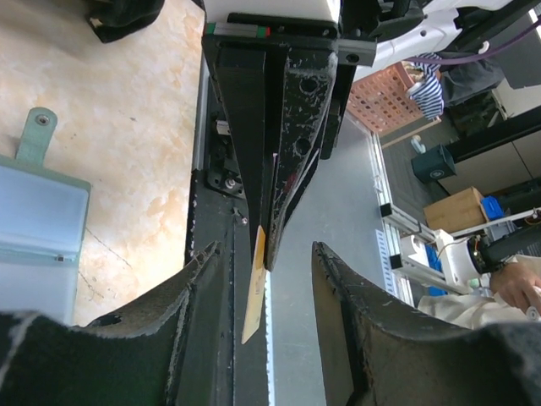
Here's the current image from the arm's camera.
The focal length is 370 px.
Which of point (2, 24) and point (275, 172) is at the greater distance from the camera?
Point (2, 24), it's more distant.

What distance separates point (244, 116) from point (76, 310)?
Close to 239 mm.

How far does point (302, 96) lie from the point of view of this shot?
Approximately 163 mm.

Distance of point (302, 175) relative to point (332, 198)?
Around 504 mm, point to point.

In this picture, how far from the camera is point (244, 116)?
Somewhere near 175 mm.

What distance separates point (332, 198) from the camera?
703 mm or so.

Estimate depth: point (302, 175).
I'd say 209 mm.

How far does point (76, 310) lie from the point of view of this shot?
Maybe 304 mm.

